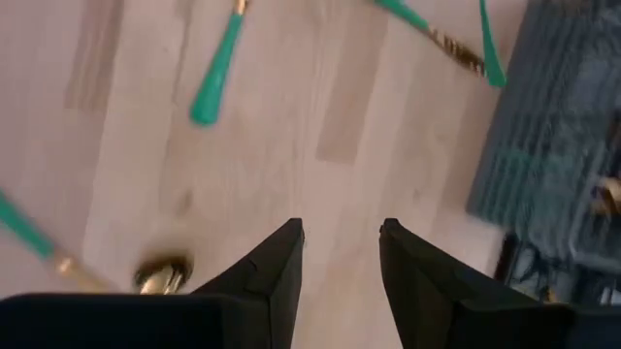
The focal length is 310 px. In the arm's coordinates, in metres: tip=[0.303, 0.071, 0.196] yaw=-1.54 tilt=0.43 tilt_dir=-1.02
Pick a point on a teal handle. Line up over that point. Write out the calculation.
Teal handle: pixel (206, 108)
Going straight down, the gripper lands at: (244, 165)
Gap right in the picture ≈ -0.032 m
Gap up in the picture ≈ 0.052 m
Picture right, in the arm's axes = (cos(yaw), sin(yaw)) = (cos(-1.54), sin(-1.54)) = (0.031, -1.000)
Picture up, in the arm's axes = (-sin(yaw), cos(yaw)) = (1.000, 0.031)
Move = gap right · picture right + gap up · picture up = -0.032 · (0.031, -1.000) + 0.052 · (1.000, 0.031) = (0.051, 0.034) m
Target = tip + move = (0.303, 0.071) + (0.051, 0.034) = (0.354, 0.105) m
Length of the move = √(0.051² + 0.034²) = 0.061 m
Lined up to begin with (within 0.02 m)? 0.061 ≥ 0.02, so no
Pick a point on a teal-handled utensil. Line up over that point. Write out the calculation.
Teal-handled utensil: pixel (68, 267)
Going straight down, the gripper lands at: (244, 165)
Gap right in the picture ≈ -0.142 m
Gap up in the picture ≈ -0.075 m
Picture right, in the arm's axes = (cos(yaw), sin(yaw)) = (cos(-1.54), sin(-1.54)) = (0.031, -1.000)
Picture up, in the arm's axes = (-sin(yaw), cos(yaw)) = (1.000, 0.031)
Move = gap right · picture right + gap up · picture up = -0.142 · (0.031, -1.000) + (-0.075) · (1.000, 0.031) = (-0.079, 0.140) m
Target = tip + move = (0.303, 0.071) + (-0.079, 0.140) = (0.224, 0.211) m
Length of the move = √((-0.079)² + 0.140²) = 0.161 m
Lined up to begin with (within 0.02 m)? 0.161 ≥ 0.02, so no
